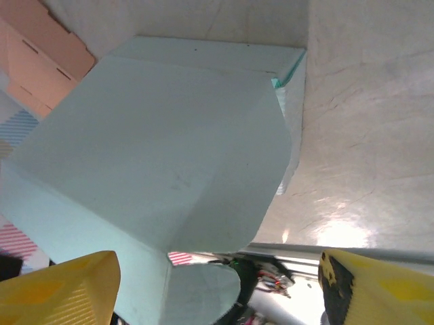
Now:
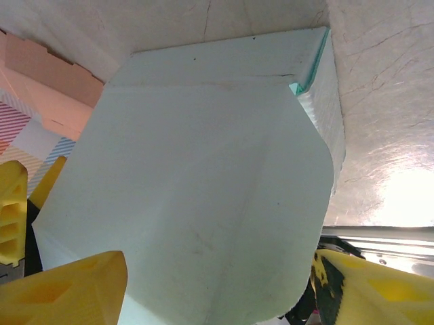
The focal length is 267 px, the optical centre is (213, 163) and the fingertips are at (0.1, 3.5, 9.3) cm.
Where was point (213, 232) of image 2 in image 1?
[191, 175]
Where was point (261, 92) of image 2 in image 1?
[248, 81]
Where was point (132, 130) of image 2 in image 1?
[128, 93]
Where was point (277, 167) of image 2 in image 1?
[251, 136]
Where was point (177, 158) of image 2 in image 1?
[168, 118]
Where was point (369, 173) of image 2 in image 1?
[313, 188]
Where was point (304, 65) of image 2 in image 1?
[285, 68]
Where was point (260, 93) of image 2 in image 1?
[247, 82]
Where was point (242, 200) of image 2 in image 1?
[220, 153]
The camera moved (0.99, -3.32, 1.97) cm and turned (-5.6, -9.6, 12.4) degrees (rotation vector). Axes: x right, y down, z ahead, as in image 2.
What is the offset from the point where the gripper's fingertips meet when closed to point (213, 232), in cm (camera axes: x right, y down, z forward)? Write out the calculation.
Same point in image 1: (191, 175)
Lens distortion: small
Without the rotation = (191, 175) rotated by (5.6, 9.6, -12.4) degrees = (236, 149)
Disparity in y = 149 - 232 = -83 px
Pixels from centre = 149 - 163 = -14 px
Depth = (focal length · move down - pixels from centre · move ahead) / disparity = (267 · (-3.32) - (-14) · 1.97) / (-83) = (-886.44 - (-27.58)) / (-83) = -858.86 / (-83) = 10.3 cm
Right of the camera = (x - centre x) · depth / focal length = (213 - 213) · 10.3 / 267 = 0.0 cm
Down from the camera = (y - centre y) · depth / focal length = (232 - 163) · 10.3 / 267 = 2.7 cm
From the fingertips = (right, down, depth) - fingertips = (0.0, 2.7, 10.3) - (0.1, 3.5, 9.3) = (-0.1, -0.8, 1.0) cm
Between the fingers? maybe
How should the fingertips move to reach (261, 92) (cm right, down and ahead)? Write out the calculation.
Same point in image 1: (248, 81)
Lens distortion: small
Without the rotation = (248, 81) rotated by (5.6, 9.6, -12.4) degrees = (274, 37)
Disparity in y = 37 - 92 = -55 px
Pixels from centre = 37 - 163 = -126 px
Depth = (focal length · move down - pixels from centre · move ahead) / disparity = (267 · (-3.32) - (-126) · 1.97) / (-55) = (-886.44 - (-248.22)) / (-55) = -638.22 / (-55) = 11.6 cm
Right of the camera = (x - centre x) · depth / focal length = (261 - 213) · 11.6 / 267 = 2.1 cm
Down from the camera = (y - centre y) · depth / focal length = (92 - 163) · 11.6 / 267 = -3.1 cm
From the fingertips = (right, down, depth) - fingertips = (2.1, -3.1, 11.6) - (0.1, 3.5, 9.3) = (2.0, -6.6, 2.3) cm
Between the fingers? no
